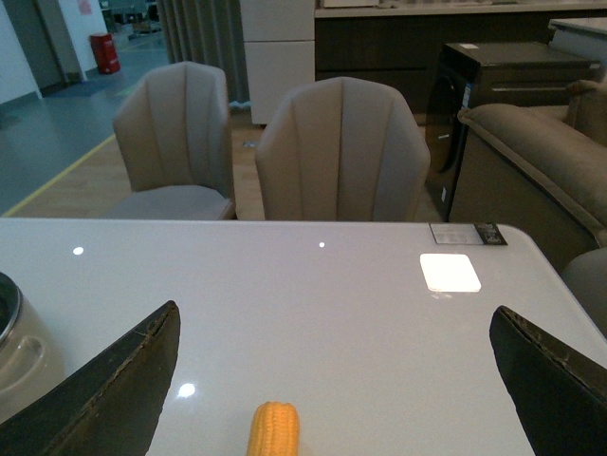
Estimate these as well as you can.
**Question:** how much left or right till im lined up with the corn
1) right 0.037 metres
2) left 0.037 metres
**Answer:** 2

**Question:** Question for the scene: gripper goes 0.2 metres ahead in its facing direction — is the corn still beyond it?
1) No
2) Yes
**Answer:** 1

